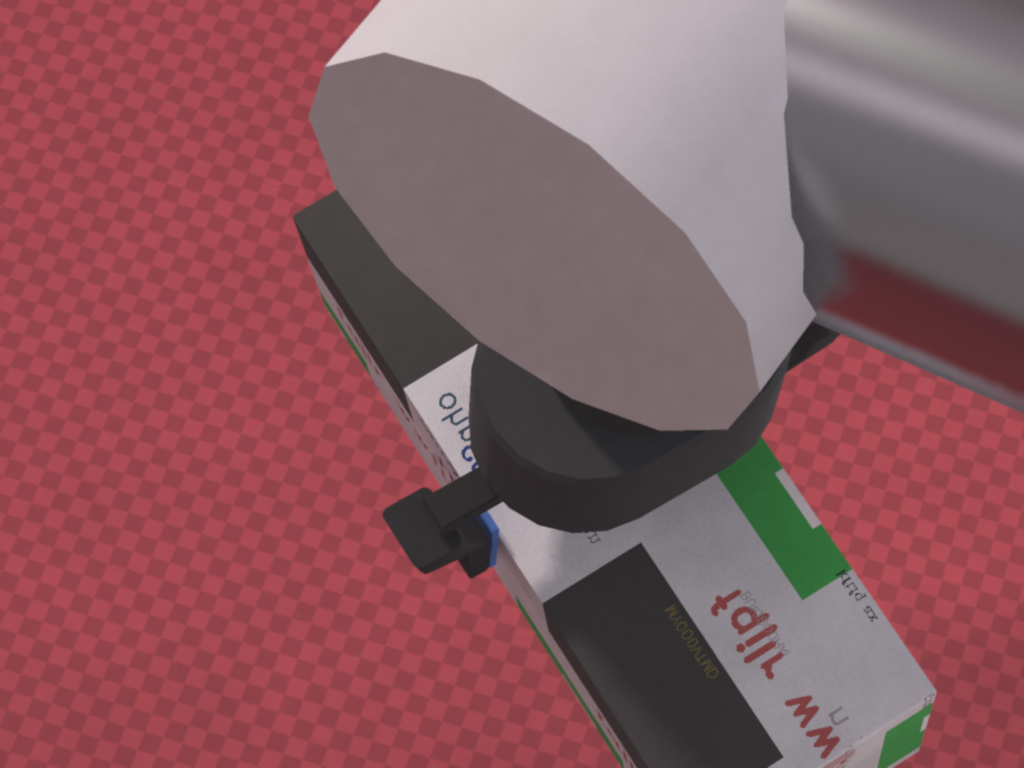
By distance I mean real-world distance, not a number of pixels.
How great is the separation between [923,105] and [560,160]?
6.3cm

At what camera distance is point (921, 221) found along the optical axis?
0.518 meters

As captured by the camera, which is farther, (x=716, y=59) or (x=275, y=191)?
(x=275, y=191)

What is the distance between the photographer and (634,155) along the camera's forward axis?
514mm

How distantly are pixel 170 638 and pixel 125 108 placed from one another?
0.368 metres

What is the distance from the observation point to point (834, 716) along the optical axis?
2.441ft

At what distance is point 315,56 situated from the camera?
77.47 inches

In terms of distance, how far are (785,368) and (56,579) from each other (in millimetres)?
1143

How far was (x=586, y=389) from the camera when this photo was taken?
592mm

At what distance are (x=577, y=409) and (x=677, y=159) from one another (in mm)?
193

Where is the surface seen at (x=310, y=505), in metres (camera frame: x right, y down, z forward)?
(-0.121, 0.073, 1.826)

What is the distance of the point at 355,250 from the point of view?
2.597ft

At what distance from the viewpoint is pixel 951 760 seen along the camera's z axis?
1754 millimetres

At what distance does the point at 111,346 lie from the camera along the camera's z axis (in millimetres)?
1873

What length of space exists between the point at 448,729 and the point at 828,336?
3.363 ft

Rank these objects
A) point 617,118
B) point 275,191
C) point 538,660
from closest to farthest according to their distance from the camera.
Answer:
point 617,118
point 538,660
point 275,191

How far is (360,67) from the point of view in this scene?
1.775ft

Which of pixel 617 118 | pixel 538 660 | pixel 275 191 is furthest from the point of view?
pixel 275 191

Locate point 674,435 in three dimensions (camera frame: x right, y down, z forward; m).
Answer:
(0.038, 0.012, 0.709)

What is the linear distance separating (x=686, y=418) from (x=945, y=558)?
126.1 centimetres

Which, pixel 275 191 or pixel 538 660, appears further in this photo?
pixel 275 191

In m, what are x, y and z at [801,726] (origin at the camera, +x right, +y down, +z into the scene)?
(0.071, 0.084, 0.744)
